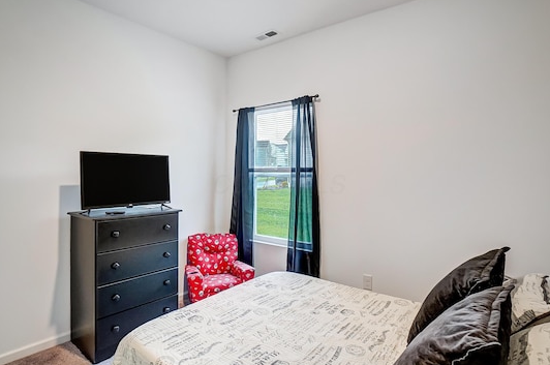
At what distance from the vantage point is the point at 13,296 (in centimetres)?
223

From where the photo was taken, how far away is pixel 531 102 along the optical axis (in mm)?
1979

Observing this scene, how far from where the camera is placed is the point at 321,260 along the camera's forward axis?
9.68 feet

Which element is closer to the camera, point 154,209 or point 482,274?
point 482,274

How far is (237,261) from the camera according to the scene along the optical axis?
334cm

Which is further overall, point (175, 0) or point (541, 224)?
point (175, 0)

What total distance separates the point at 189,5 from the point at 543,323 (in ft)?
10.2

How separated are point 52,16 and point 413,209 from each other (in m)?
3.31

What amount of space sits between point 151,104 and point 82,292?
5.98ft

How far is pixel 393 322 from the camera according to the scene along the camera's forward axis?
1648 millimetres

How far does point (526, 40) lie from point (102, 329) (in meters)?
3.64

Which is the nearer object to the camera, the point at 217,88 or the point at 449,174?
the point at 449,174

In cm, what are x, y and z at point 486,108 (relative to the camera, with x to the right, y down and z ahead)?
(154, -54, 213)

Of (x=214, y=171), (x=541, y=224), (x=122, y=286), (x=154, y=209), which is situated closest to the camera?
(x=541, y=224)

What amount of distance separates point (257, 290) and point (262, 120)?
205 centimetres

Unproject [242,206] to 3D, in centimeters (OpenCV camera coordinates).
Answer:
(-38, 28, 348)

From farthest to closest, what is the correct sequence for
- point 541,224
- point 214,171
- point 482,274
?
point 214,171, point 541,224, point 482,274

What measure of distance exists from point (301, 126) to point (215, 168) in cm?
128

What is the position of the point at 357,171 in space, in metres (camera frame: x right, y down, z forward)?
(0.76, -0.11, 2.73)

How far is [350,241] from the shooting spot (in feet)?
9.07

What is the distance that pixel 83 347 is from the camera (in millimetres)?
2322

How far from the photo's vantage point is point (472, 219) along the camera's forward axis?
7.17 feet

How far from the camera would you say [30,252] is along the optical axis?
230 centimetres
